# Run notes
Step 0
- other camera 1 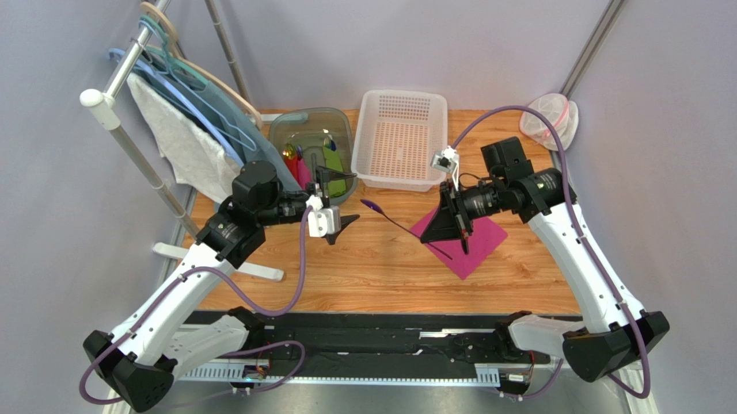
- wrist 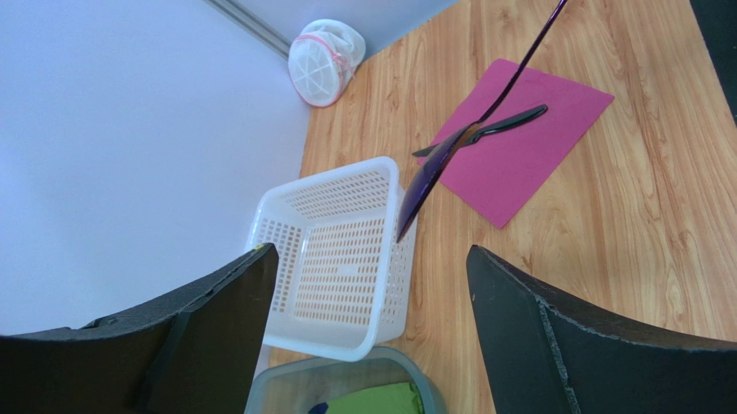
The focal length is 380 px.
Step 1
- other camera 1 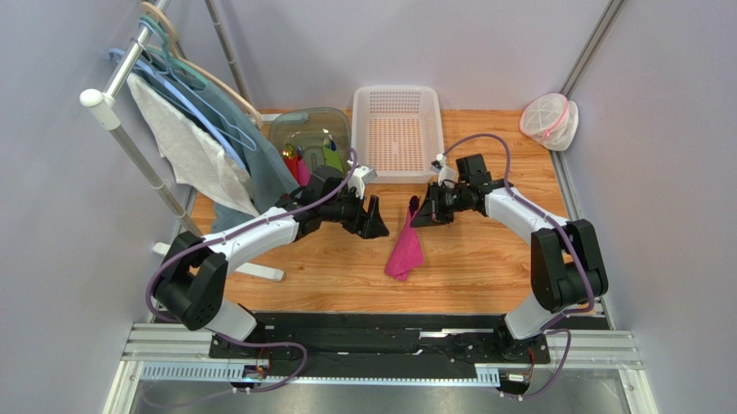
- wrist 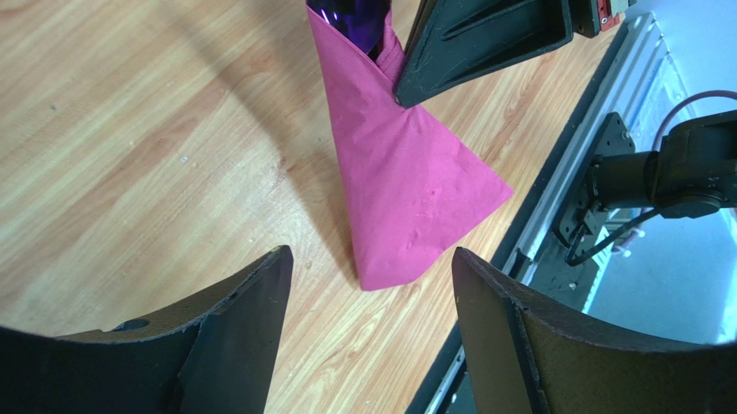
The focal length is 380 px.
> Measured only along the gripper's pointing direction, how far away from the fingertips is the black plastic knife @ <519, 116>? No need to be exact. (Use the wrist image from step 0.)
Around 13 in to go.
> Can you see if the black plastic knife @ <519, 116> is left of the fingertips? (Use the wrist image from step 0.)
No.
